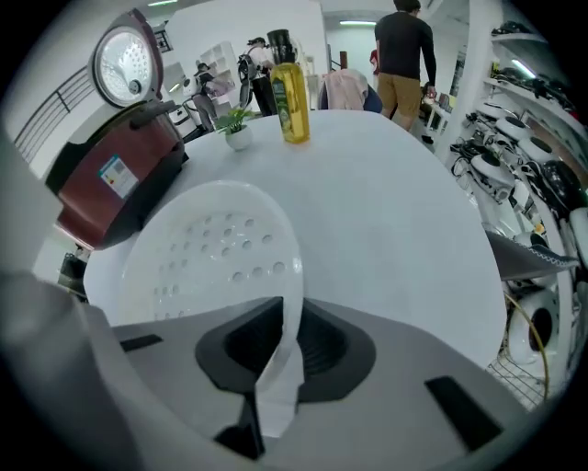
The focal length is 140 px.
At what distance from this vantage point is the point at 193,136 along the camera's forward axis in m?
2.83

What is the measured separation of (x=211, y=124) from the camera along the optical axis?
2617mm

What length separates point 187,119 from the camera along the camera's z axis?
251.9cm

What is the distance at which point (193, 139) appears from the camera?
2.86 metres
